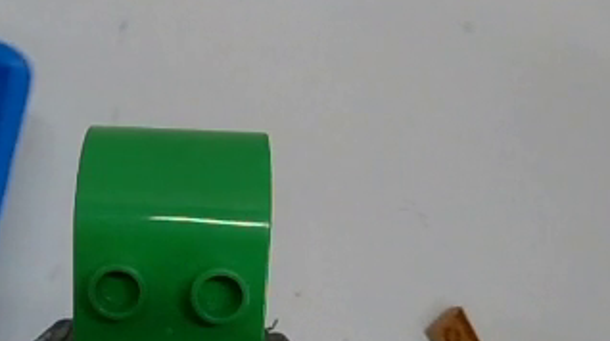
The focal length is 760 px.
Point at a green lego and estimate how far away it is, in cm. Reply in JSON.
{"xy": [171, 202], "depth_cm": 12.1}
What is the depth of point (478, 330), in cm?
56.6
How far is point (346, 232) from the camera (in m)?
0.519
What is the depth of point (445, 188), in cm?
56.8
